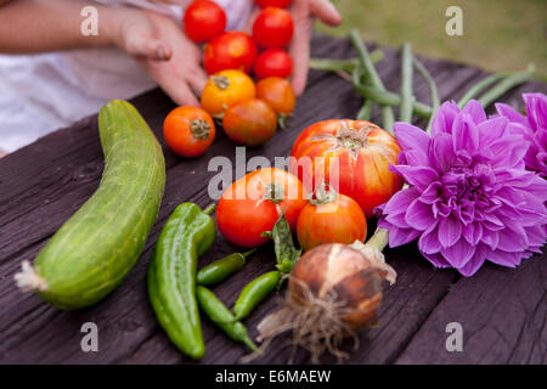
Tell me which of the large ribbed tomato @ (348,161) and the onion bulb sits nearer to the lens. Answer: the onion bulb
Where along the depth axis is the spot at pixel (249,106), counting from the camera? Answer: approx. 749 mm
Could you tell me how far apart the large ribbed tomato @ (348,161) and the cucumber @ (103,216) really are? Answer: approx. 194 mm
How much is the distance from the green hot pepper @ (180,275) to the onion bulb @ (330,298)? Answer: approx. 119 mm
